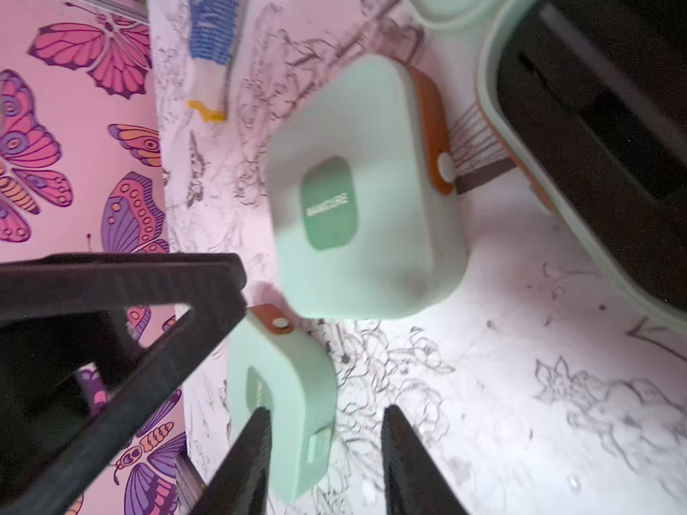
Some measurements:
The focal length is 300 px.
The spot at pixel (133, 55) appears at a camera distance of 48.6 centimeters.
In camera coordinates, the spot at pixel (574, 177) has a depth of 9.3 centimeters.
In this image, the depth of the spot at pixel (207, 399) is roughly 38.7 centimeters.
Comparing how far the spot at pixel (606, 331) and the spot at pixel (447, 407) are from the camera, the farther is the spot at pixel (447, 407).
The distance from the camera to the spot at pixel (502, 360) is 12.7 centimeters.
